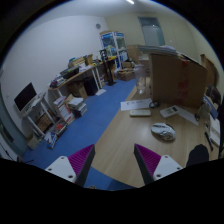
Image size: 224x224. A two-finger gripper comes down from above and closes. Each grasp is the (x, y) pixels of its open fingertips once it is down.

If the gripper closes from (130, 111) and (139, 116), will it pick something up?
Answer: No

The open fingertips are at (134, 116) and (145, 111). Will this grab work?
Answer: No

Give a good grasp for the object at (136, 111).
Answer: [[142, 109], [142, 119]]

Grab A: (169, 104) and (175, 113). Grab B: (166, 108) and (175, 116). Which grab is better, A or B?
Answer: B

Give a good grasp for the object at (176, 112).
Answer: [[163, 109], [170, 119]]

